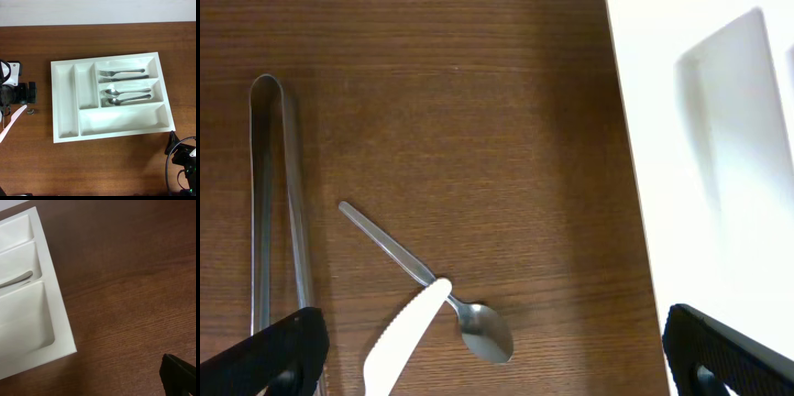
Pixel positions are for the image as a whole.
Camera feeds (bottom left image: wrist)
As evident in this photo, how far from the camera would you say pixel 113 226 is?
35.6cm

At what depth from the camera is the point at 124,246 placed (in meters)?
0.315

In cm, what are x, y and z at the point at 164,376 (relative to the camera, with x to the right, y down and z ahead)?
(3.4, 4.1, 9.7)

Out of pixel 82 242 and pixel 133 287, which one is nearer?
pixel 133 287

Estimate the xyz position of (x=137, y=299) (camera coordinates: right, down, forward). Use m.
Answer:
(0.052, 0.002, 0.246)

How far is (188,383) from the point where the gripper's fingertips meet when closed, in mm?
52

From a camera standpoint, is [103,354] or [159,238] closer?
[103,354]

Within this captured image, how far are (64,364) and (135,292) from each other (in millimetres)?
134

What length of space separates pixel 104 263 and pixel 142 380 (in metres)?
0.183

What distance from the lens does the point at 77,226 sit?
37.9 cm

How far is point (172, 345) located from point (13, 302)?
0.204m

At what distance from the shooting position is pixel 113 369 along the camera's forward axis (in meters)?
0.197

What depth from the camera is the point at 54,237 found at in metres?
0.370

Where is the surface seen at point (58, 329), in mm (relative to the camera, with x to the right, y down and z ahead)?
(-40, 32, 172)

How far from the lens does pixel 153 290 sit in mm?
251

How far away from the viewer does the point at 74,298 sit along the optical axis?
26.3cm

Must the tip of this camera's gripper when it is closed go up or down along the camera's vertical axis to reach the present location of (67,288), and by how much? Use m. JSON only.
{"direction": "up", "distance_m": 0.050}

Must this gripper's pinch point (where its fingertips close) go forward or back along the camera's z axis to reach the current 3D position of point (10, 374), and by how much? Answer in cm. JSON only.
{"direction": "forward", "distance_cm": 5.7}

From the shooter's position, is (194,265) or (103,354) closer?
(103,354)

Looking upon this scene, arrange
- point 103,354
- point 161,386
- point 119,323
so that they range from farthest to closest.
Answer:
1. point 119,323
2. point 103,354
3. point 161,386

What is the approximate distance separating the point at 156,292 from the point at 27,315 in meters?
0.184

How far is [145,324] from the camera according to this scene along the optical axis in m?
0.223

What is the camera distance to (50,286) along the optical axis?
0.211 m

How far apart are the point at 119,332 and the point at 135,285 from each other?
0.077 metres

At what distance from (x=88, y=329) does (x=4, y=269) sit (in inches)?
7.68

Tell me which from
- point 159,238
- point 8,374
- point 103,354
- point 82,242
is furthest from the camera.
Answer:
point 82,242

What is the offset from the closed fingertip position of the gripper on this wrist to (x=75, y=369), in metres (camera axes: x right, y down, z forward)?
(-0.013, 0.047, 0.108)
